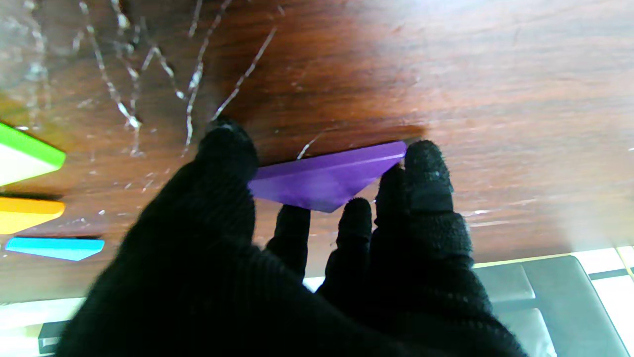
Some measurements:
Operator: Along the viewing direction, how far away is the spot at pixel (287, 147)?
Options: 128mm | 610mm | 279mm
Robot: 128mm
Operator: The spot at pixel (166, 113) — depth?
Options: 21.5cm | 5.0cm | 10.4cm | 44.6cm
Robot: 10.4cm
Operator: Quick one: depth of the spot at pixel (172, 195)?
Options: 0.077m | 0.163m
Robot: 0.077m
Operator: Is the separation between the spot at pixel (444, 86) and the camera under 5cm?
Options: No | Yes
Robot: No
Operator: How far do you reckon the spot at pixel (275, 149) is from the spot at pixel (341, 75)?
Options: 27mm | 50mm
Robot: 50mm
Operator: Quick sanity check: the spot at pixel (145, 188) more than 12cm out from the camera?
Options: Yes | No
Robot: Yes
